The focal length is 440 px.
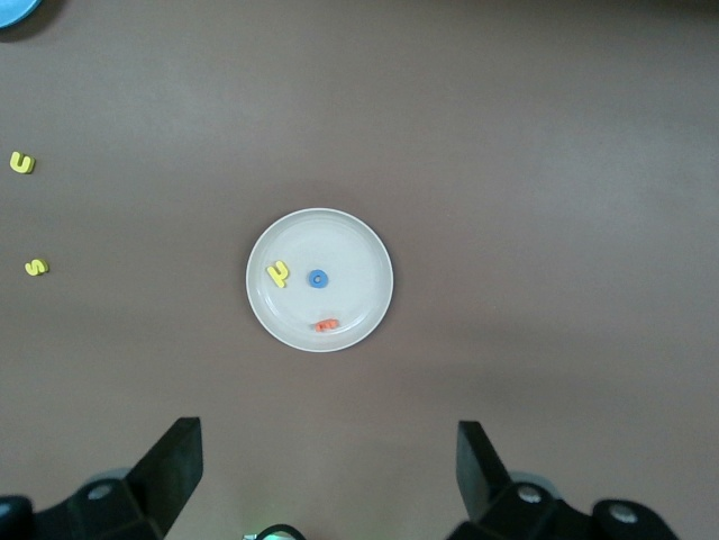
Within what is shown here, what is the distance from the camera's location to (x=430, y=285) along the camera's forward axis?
61.9 cm

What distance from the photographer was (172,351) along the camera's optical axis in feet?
2.065

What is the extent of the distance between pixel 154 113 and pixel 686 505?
3.239ft

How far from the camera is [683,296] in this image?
2.064 ft

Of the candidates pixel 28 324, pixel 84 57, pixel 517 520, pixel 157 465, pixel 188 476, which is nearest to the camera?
pixel 517 520

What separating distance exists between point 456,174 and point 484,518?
539 mm

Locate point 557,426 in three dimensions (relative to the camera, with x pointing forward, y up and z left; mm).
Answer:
(660, -237, -299)

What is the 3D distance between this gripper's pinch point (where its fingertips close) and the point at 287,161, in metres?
0.479

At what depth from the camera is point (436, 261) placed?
2.011 ft

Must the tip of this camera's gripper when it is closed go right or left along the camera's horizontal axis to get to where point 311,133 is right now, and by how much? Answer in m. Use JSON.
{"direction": "left", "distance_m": 0.057}

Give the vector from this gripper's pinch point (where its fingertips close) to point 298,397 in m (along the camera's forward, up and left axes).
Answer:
(0.481, -0.127, 0.084)

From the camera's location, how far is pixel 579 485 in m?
0.677

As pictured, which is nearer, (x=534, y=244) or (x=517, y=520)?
(x=517, y=520)

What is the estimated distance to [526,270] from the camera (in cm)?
61.8

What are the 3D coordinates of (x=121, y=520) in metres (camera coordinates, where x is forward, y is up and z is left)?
(0.096, -0.055, 0.054)

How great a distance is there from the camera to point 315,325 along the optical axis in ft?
2.028

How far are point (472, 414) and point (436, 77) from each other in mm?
483

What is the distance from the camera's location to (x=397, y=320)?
62.6 centimetres

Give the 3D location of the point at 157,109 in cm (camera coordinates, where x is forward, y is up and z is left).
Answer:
(57.0, 21.4, 27.0)

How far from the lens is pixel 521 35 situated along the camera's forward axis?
1.848 ft

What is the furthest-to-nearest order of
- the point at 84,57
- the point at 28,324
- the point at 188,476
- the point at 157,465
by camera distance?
the point at 28,324 → the point at 84,57 → the point at 188,476 → the point at 157,465

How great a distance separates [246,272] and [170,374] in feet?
0.664

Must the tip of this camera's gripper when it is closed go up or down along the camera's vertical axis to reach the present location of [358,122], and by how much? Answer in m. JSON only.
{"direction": "up", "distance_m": 0.259}

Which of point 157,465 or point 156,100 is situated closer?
point 157,465

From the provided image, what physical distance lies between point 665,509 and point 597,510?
31.26 inches

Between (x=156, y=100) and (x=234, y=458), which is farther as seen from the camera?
(x=234, y=458)

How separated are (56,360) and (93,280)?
5.36 inches
